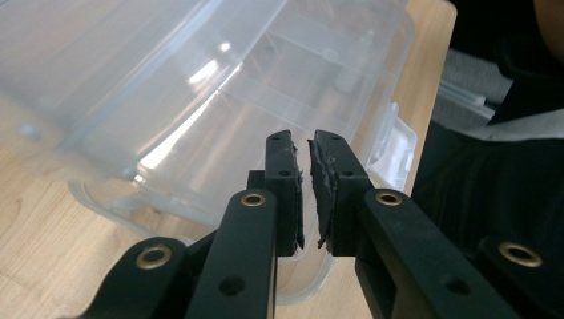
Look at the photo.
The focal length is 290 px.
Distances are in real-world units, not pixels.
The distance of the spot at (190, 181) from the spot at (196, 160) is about 1 inch.
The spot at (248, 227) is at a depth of 3 inches.
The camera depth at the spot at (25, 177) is 11 inches.
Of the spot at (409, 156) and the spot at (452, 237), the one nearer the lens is the spot at (409, 156).
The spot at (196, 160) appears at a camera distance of 11 inches.
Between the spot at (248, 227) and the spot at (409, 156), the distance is 9 inches.
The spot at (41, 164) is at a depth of 11 inches.
